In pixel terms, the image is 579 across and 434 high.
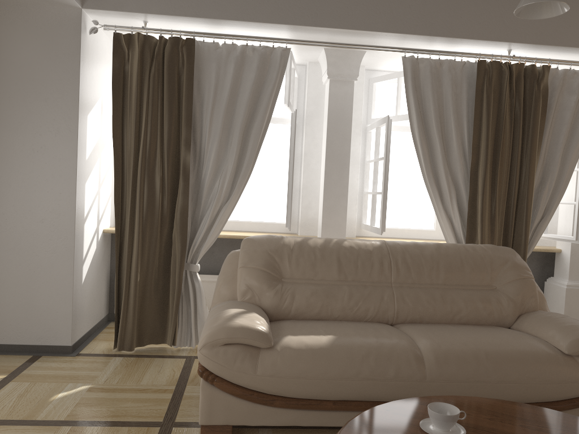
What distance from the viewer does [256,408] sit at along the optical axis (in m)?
2.31

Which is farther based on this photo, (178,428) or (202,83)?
(202,83)

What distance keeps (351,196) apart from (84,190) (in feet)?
7.13

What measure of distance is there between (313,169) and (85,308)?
2.13m

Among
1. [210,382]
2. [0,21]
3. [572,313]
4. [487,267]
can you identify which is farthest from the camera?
[572,313]

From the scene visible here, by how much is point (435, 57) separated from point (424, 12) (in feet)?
1.92

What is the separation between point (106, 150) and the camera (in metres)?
3.99

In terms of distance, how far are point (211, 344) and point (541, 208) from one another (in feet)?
9.18

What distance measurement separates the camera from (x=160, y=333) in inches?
143

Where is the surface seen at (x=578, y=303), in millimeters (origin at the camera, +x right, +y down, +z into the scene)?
(2413, 724, 4183)

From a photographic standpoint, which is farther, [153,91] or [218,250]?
[218,250]

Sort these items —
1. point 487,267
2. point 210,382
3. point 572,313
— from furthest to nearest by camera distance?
point 572,313 > point 487,267 > point 210,382

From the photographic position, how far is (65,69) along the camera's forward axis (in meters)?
3.29

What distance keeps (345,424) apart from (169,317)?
2.16 m

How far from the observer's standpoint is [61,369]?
3105 millimetres

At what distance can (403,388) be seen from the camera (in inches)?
91.1

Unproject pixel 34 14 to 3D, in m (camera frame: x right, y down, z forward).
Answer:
(-1.66, -1.31, 3.26)

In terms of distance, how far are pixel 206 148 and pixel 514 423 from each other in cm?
257

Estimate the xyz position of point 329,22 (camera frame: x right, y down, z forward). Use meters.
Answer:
(0.28, -1.33, 3.42)

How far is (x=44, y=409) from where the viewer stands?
101 inches

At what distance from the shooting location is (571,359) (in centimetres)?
244

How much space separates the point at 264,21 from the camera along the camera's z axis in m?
3.38

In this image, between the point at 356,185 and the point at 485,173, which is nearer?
the point at 485,173
